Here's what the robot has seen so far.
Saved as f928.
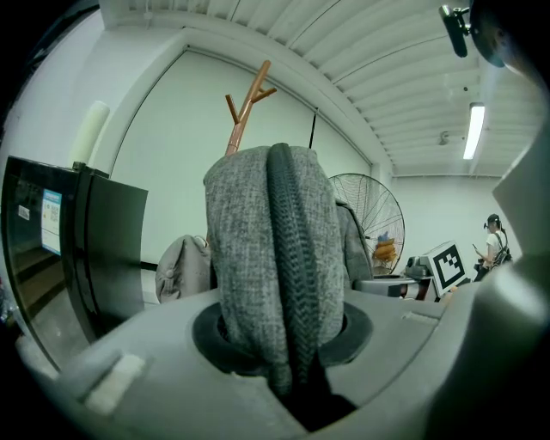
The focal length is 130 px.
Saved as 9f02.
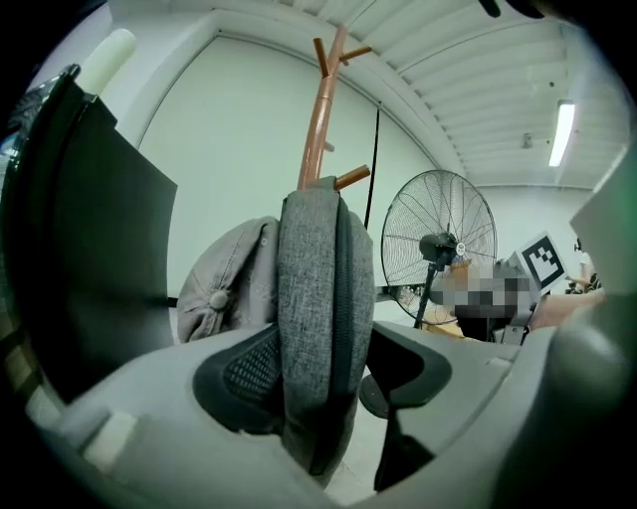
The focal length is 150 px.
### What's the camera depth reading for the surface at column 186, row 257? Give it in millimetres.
669 mm.

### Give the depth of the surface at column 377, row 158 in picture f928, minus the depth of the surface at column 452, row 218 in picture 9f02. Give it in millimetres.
1514 mm.

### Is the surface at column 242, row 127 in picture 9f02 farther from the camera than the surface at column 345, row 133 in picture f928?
Nope.

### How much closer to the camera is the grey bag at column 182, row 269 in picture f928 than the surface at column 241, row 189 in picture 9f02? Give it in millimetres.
548 mm.

